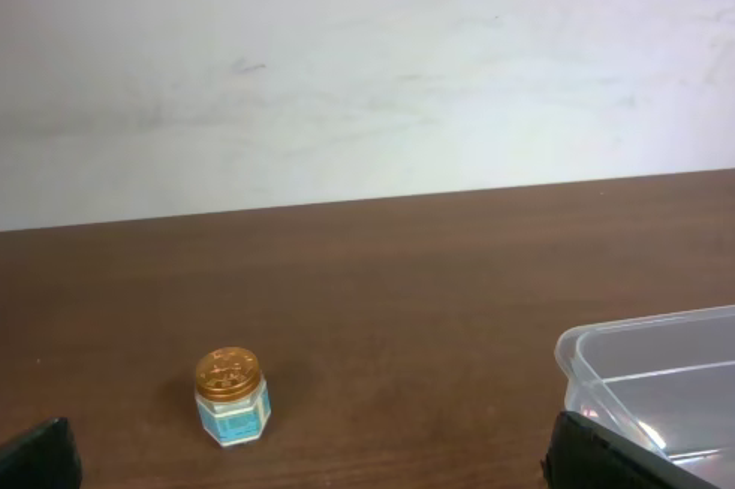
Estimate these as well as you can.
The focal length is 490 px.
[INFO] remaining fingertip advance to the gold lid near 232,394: 15 cm
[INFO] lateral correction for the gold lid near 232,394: left
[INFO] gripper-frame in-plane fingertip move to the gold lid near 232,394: left 5 cm / down 12 cm
